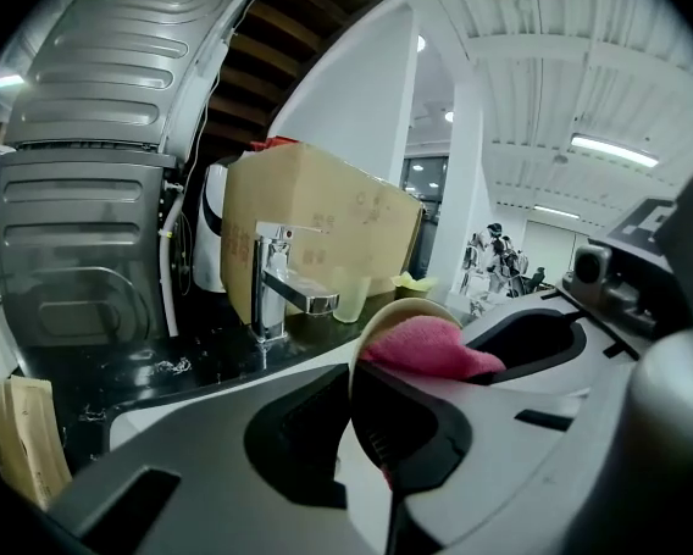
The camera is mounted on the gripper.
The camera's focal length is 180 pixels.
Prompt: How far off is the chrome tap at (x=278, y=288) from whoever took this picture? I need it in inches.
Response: That's 7.7 in.

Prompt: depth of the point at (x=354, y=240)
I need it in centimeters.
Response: Roughly 43.4 cm from the viewpoint.

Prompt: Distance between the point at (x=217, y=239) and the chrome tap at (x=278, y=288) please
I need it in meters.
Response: 1.003 m

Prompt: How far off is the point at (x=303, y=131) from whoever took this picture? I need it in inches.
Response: 46.4 in or so.

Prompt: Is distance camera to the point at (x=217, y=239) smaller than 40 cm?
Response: no

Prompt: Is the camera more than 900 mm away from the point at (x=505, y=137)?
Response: yes

